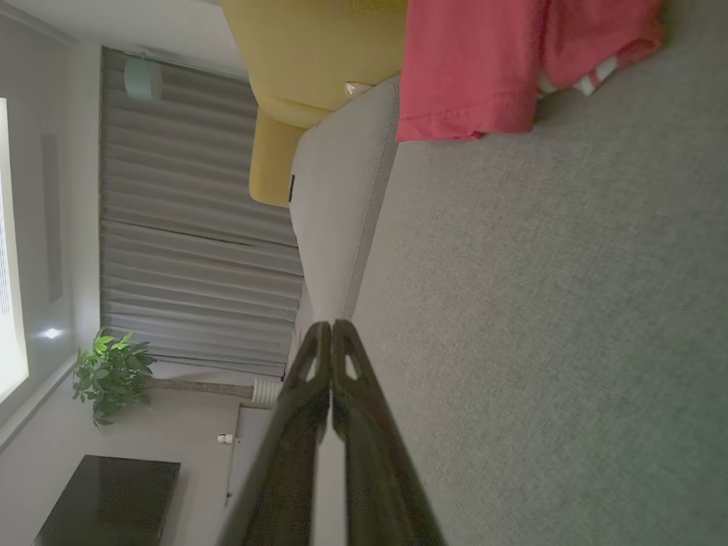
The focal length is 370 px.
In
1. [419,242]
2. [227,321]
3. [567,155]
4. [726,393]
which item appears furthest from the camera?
[227,321]

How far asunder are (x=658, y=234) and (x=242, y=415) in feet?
11.19

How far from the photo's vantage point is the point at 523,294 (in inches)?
7.09

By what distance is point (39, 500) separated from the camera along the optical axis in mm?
2138

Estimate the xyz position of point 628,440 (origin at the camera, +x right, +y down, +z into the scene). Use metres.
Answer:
(0.089, 0.057, 0.127)

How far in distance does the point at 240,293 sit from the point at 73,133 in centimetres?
210.7

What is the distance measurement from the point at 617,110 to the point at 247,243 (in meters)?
3.95

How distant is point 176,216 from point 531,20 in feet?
13.16

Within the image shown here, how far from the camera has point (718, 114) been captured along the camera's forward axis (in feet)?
0.40

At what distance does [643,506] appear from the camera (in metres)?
0.12

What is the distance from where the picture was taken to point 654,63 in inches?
5.64

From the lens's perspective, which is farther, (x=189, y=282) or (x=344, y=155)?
(x=189, y=282)

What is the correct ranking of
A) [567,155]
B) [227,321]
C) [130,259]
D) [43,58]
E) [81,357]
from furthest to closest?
[227,321] > [130,259] > [81,357] > [43,58] > [567,155]

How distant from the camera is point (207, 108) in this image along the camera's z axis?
3.42 metres

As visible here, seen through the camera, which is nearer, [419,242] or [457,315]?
[457,315]

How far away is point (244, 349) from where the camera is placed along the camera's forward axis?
166.84 inches

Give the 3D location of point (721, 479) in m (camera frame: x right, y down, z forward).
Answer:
(0.100, 0.057, 0.104)

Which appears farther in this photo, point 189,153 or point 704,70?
point 189,153

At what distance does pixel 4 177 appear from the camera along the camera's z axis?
8.005ft

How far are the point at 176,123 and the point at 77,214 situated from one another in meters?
1.30

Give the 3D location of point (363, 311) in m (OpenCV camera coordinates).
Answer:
(-0.001, 0.042, 0.404)

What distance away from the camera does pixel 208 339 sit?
13.466ft

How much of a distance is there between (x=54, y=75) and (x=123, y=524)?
351.1cm
